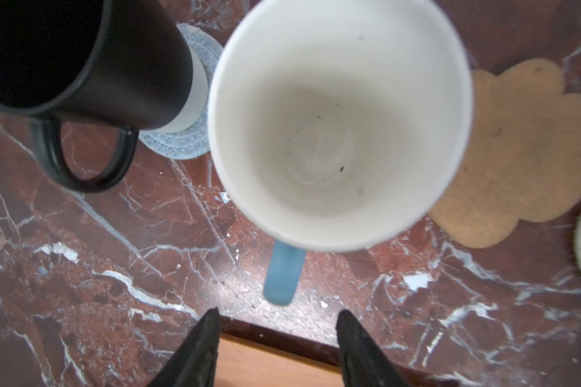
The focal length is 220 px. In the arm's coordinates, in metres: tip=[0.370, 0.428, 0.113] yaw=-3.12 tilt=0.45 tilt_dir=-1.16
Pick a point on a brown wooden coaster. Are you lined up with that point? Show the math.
Brown wooden coaster: at (523, 175)
Going straight down, the gripper lands at: (293, 249)
Error right in the picture ≈ 0.165 m
Error up in the picture ≈ 0.059 m
Picture right, in the arm's axes = (cos(yaw), sin(yaw)) = (cos(-3.12), sin(-3.12)) = (-1.000, -0.022)
Picture up, in the arm's axes = (-sin(yaw), cos(yaw)) = (0.022, -1.000)
Move = error right × picture right + error up × picture up = 0.165 × (-1.000, -0.022) + 0.059 × (0.022, -1.000) = (-0.164, -0.063) m
New position = tip + move = (0.370, 0.428) + (-0.164, -0.063) = (0.206, 0.365) m
Length of the move = √((-0.164)² + (-0.063)²) = 0.176 m
Lined up (within 0.02 m)? 0.176 ≥ 0.02, so no
